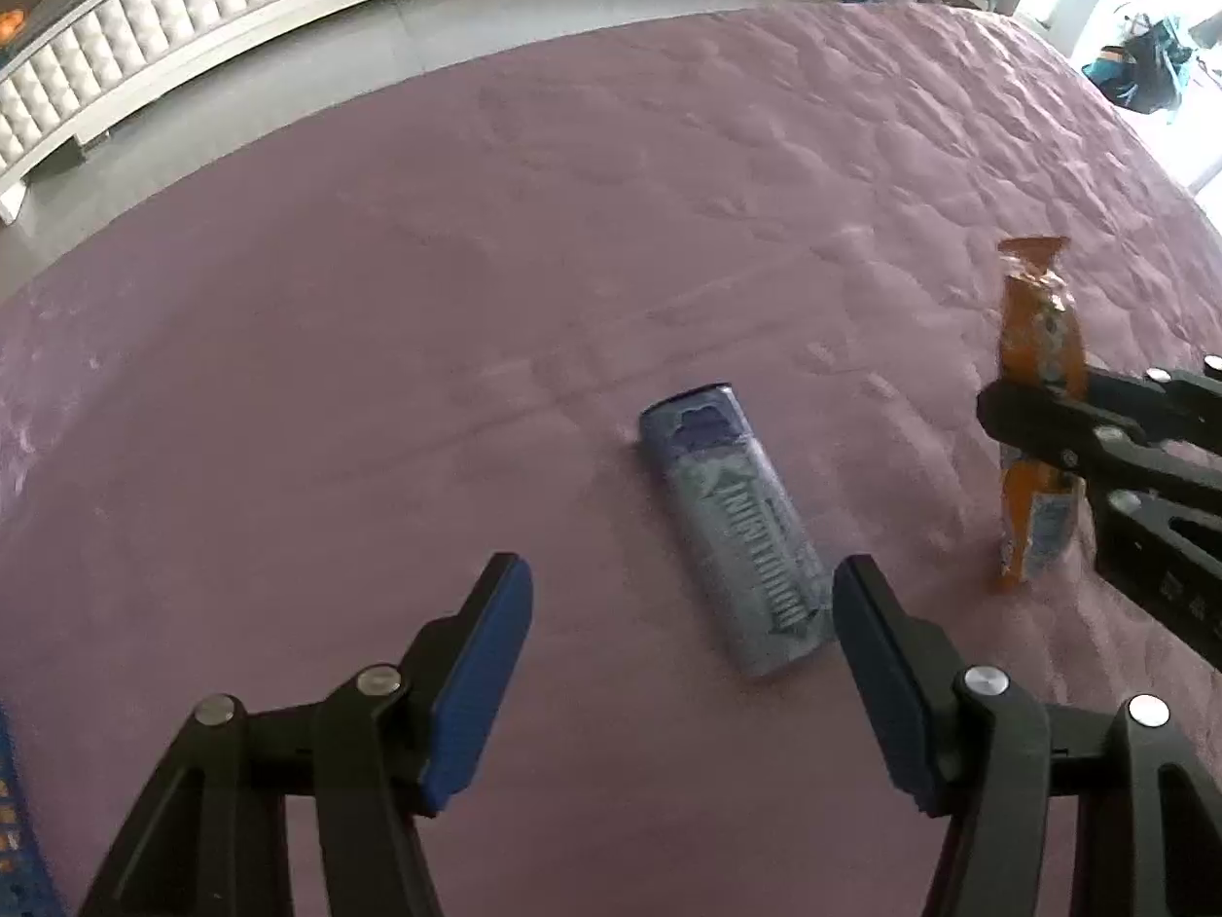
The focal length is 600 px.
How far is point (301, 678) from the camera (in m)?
0.13
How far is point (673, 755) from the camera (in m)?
0.14
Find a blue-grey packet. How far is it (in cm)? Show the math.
Location: (738, 523)
Opposite edges: (677, 395), (802, 659)
Apparent span = √((802 - 677)² + (659 - 395)²) = 292 px
Actual span ≈ 7.7 cm
Depth = focal length × actual span / apparent span = 600 × 7.7 / 292 = 15.8 cm
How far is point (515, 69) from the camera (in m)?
0.25
